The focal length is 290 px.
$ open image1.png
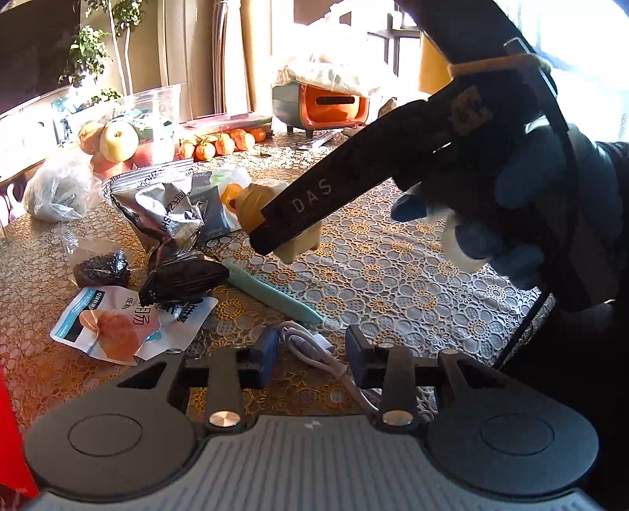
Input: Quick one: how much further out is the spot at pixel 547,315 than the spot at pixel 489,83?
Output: About 104 mm
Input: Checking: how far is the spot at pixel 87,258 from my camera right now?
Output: About 185 mm
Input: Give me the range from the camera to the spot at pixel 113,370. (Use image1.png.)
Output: About 144 mm
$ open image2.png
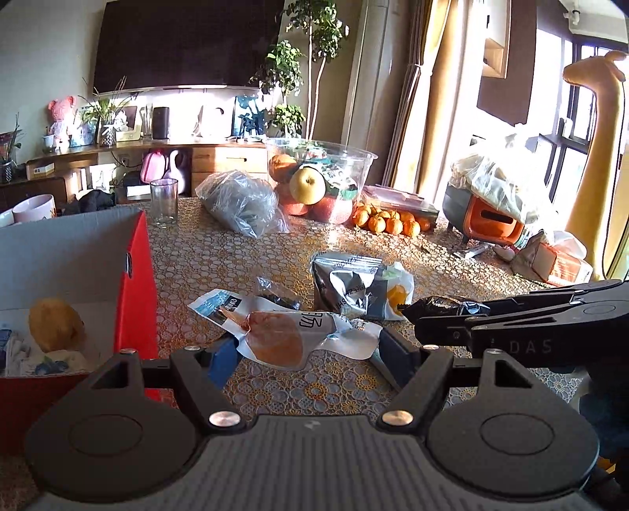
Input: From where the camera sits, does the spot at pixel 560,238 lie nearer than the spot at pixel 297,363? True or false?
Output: False
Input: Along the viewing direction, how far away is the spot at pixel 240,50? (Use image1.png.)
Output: About 1267 mm
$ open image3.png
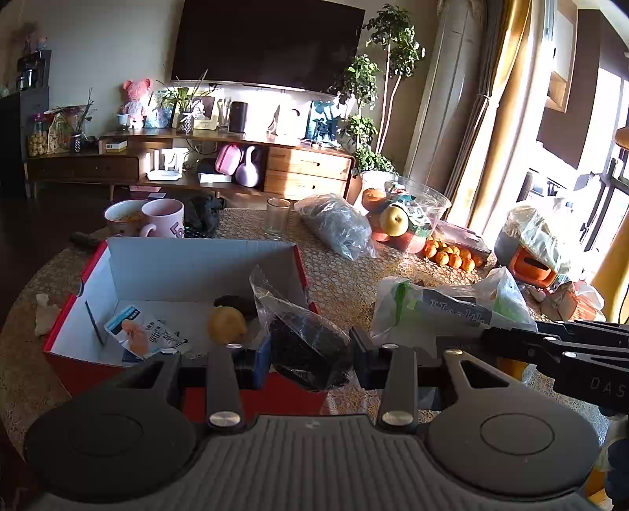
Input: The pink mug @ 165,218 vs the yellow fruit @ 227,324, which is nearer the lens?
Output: The yellow fruit
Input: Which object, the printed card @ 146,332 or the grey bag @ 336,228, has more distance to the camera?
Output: The grey bag
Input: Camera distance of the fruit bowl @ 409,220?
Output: About 664 mm
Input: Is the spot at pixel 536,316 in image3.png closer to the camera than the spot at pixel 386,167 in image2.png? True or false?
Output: True
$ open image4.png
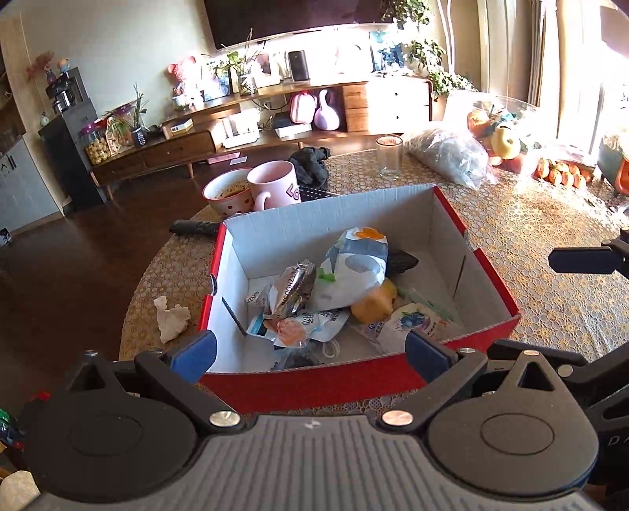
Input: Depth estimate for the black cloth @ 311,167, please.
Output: About 585 mm
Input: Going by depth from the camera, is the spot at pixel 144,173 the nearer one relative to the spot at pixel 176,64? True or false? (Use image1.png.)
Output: True
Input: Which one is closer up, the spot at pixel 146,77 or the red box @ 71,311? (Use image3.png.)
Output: The red box @ 71,311
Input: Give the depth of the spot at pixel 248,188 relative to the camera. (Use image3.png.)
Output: About 1830 mm
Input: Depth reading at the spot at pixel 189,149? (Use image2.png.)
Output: About 1513 mm
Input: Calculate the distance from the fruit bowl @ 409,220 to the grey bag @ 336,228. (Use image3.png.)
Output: About 185 mm
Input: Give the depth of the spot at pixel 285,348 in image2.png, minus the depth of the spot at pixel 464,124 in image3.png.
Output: -1352 mm
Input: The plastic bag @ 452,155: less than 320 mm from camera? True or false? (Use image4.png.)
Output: False
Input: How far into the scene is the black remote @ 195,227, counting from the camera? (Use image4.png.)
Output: About 541 mm
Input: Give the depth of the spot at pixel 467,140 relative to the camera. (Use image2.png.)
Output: About 1518 mm
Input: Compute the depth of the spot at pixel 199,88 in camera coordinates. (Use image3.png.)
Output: About 1646 mm
